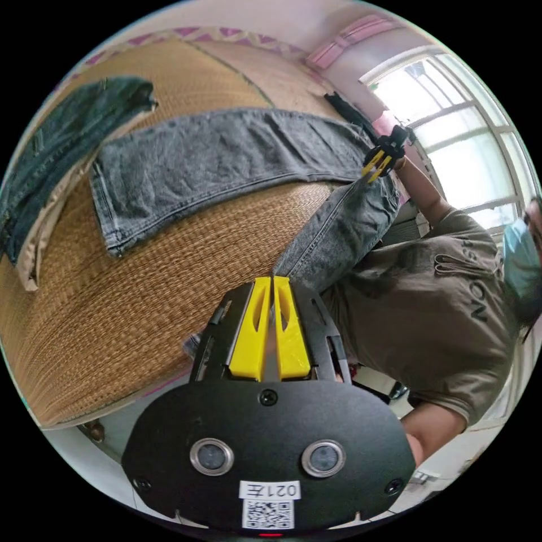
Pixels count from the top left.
distance camera to the point at <160, 305> (centimetres) = 20.0
depth separation the point at <172, 216> to the point at <294, 232> (centimetres) = 12.8
farther item, the point at <319, 169> vs the point at <175, 233> = point at <319, 169>
depth reading for the point at <348, 154> (centimetres) = 57.5
the point at <161, 196> camera depth (centimetres) = 20.6
distance from the point at <294, 232> to the point at <161, 196> (centimetres) = 27.5
